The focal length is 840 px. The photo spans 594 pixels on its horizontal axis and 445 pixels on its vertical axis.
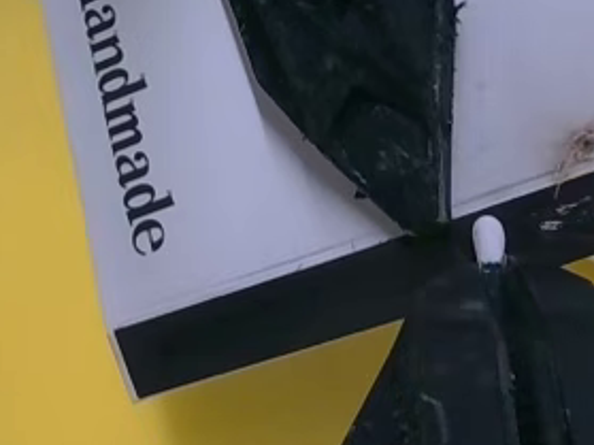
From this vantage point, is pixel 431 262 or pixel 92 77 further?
pixel 92 77

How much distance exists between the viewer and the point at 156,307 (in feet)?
0.398

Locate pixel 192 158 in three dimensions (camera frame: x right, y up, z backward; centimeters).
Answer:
(-1.4, 0.9, -12.2)

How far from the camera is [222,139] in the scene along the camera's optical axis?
119mm

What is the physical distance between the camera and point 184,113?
4.85 inches

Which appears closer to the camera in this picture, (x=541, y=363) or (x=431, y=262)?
(x=541, y=363)

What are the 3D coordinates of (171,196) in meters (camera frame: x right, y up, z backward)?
(-0.018, 0.004, -0.122)

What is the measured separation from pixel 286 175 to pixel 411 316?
36 mm

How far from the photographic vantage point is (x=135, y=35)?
0.129m

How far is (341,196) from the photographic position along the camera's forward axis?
11.0 cm

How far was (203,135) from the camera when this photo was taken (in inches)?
4.76

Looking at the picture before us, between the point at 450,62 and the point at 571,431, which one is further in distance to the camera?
the point at 450,62

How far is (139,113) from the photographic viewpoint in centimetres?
12.7

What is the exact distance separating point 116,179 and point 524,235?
6.1 cm

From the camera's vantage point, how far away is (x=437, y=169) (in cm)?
10.1

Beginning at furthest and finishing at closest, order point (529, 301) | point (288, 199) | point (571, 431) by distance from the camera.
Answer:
1. point (288, 199)
2. point (529, 301)
3. point (571, 431)

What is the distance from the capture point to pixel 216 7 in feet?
0.396

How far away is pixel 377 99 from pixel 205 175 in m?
0.030

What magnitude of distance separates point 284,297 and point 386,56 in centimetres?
3.5

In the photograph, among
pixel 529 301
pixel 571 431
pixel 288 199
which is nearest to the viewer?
pixel 571 431

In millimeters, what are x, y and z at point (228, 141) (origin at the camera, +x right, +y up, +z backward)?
(-9, 12, -119)
